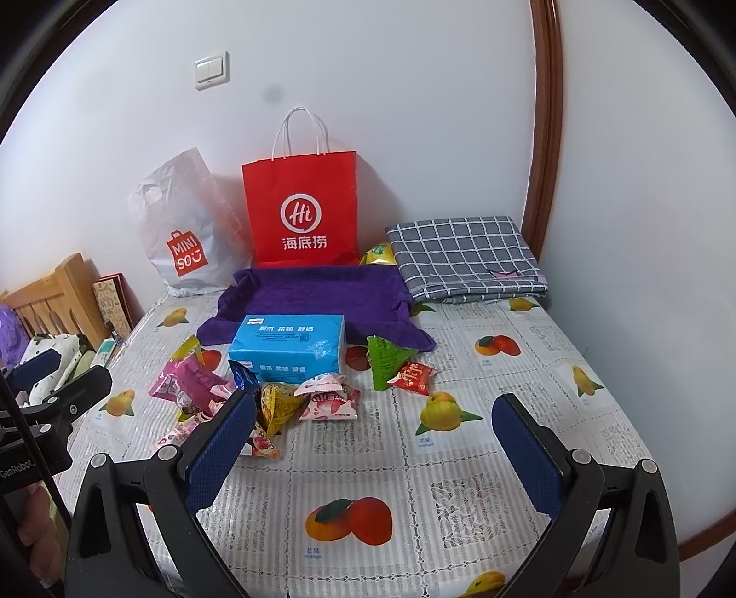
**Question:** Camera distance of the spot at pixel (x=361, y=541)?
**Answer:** About 7.9 in.

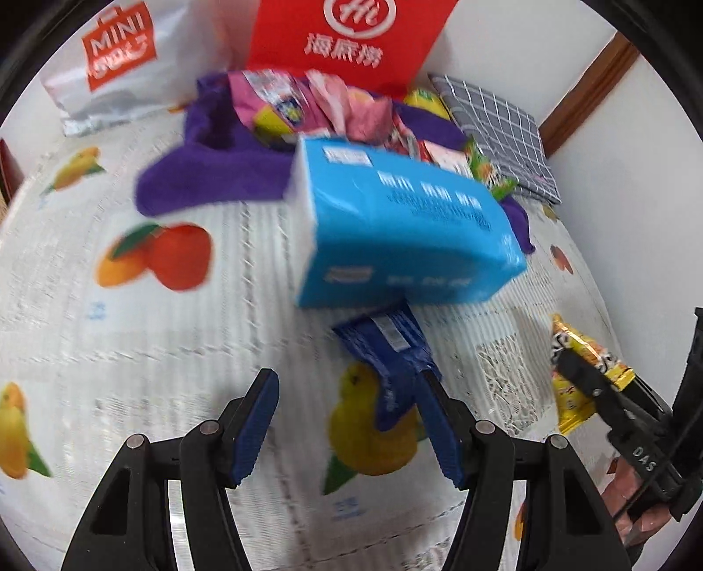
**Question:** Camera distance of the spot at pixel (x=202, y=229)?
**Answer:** About 6.0 in.

